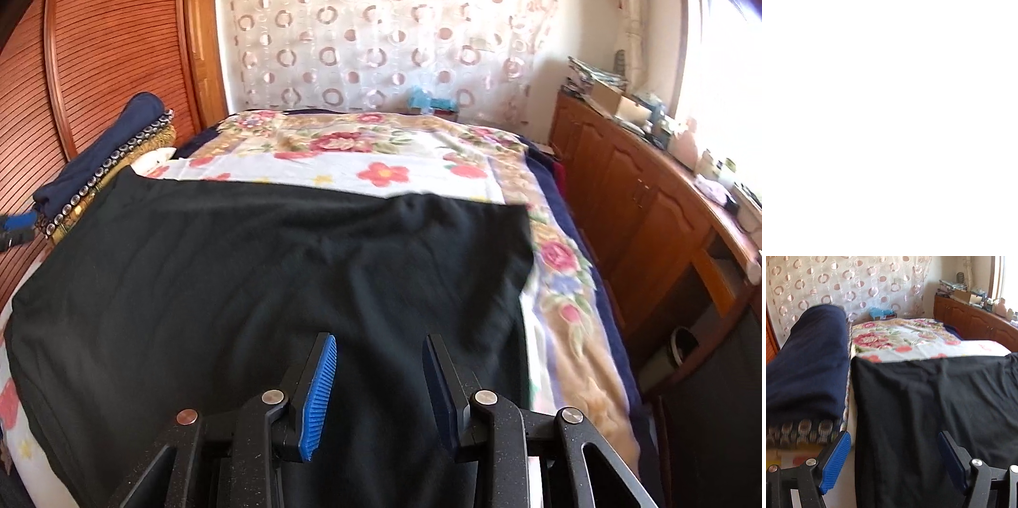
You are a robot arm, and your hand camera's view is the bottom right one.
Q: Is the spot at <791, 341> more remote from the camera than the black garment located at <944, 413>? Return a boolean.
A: true
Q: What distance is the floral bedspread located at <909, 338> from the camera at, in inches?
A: 40.9 in
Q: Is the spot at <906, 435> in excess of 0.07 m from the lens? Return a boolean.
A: true
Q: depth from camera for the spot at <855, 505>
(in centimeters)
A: 11.1 cm
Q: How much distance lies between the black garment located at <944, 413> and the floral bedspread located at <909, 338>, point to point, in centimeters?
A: 92.3 cm
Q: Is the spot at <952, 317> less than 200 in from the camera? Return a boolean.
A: true
